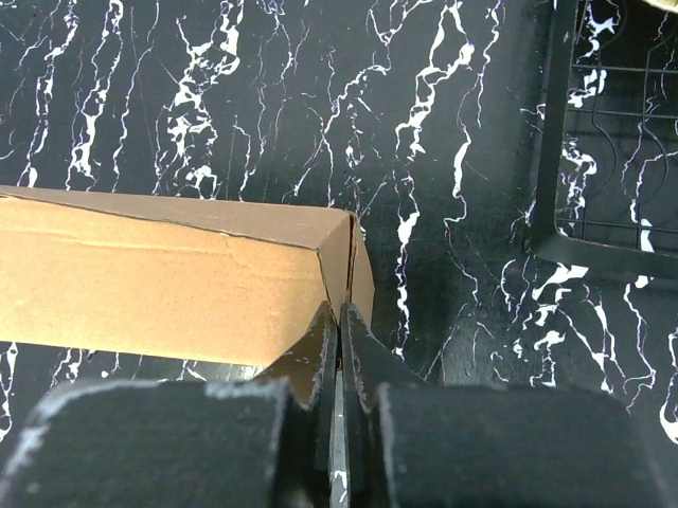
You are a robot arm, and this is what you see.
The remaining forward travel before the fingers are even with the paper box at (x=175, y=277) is 0.021 m.
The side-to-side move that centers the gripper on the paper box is 0.066 m left.
